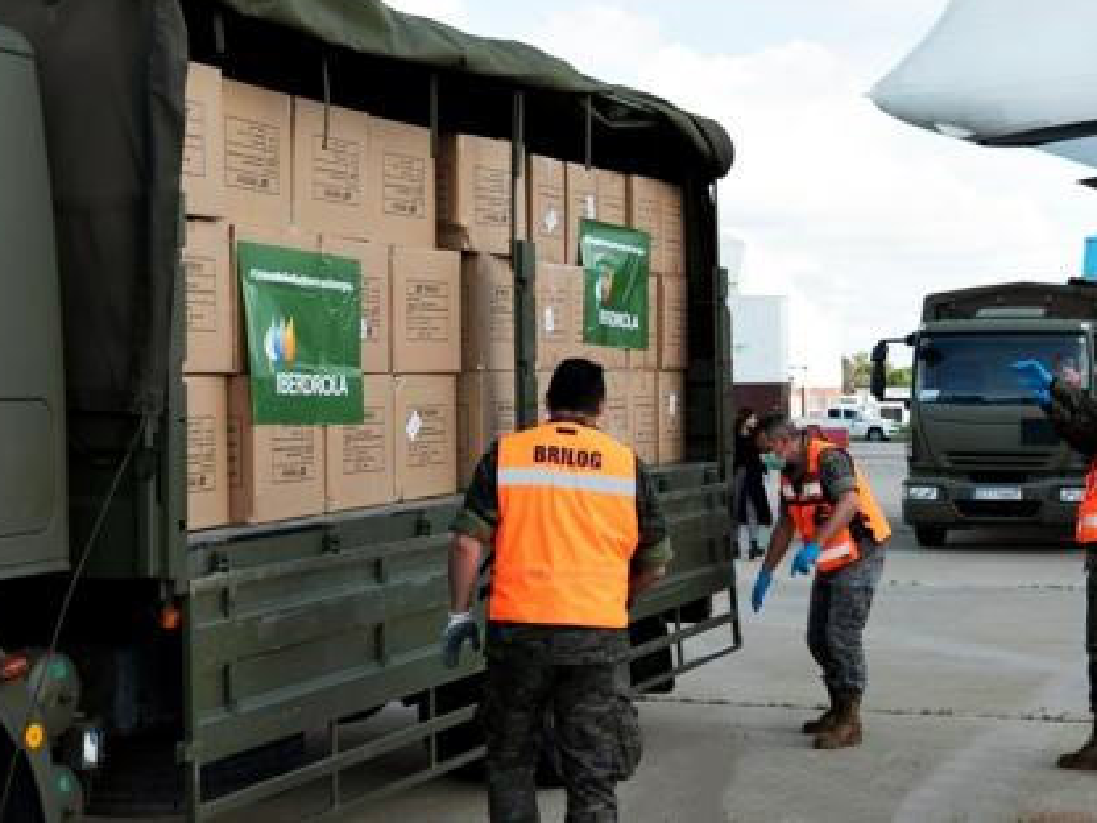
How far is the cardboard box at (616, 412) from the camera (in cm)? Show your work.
Edge pixels: (617, 369), (618, 439)
Physical span ≈ 32.7 cm
Span in the image = sqrt((618 - 617)^2 + (439 - 369)^2) = 70 px
Focal length ≈ 1820 px
Distance from the camera = focal length * physical span / span in the image = 1820 * 32.7 / 70 = 850.2 cm
